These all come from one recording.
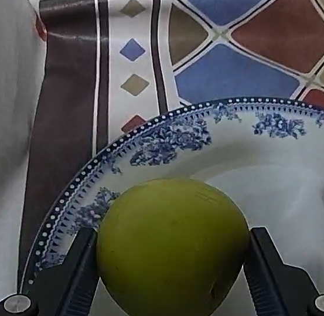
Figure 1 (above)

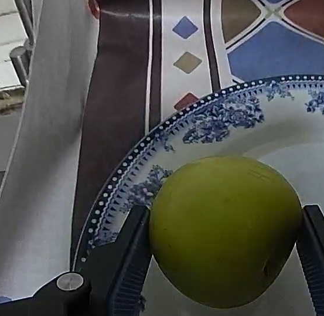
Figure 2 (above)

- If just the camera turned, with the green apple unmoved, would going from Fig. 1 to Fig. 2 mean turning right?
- no
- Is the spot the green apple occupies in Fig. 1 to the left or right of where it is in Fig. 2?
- left
